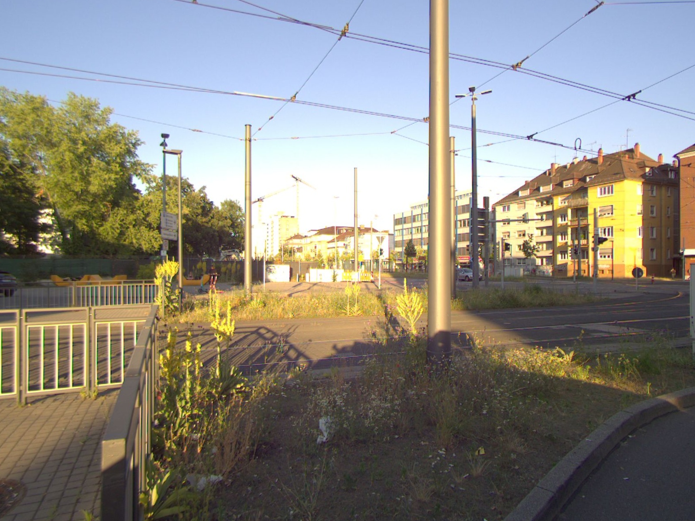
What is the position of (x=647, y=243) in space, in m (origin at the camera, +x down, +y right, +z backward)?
(-2.62, 48.28, -71.21)

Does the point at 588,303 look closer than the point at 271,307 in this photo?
No

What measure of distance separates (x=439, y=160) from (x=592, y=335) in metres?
6.10

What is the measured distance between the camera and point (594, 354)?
7.07 m

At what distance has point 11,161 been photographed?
2089 inches

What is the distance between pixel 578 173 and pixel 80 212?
266 feet

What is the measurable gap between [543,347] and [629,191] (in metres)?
75.2

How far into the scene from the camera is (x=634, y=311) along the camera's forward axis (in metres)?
13.4

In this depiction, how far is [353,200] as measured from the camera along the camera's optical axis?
41.2 meters

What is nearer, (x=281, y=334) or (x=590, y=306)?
(x=281, y=334)

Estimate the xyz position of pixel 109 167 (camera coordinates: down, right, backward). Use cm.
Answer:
(-1105, -2947, -5272)

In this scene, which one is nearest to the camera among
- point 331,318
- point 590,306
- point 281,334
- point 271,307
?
point 281,334

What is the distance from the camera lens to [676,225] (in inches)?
2442

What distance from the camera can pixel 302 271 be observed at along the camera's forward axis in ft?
167

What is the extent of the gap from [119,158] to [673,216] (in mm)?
86501

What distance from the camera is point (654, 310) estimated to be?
44.9ft

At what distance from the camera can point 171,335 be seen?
8.95 meters

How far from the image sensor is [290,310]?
1251cm

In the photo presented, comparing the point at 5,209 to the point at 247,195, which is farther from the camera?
the point at 5,209

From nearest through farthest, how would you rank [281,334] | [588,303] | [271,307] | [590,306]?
[281,334], [271,307], [590,306], [588,303]

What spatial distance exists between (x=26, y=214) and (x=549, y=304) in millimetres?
58250

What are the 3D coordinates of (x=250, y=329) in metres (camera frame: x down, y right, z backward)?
(1.47, -2.16, -9.48)

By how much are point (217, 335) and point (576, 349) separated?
21.6 ft
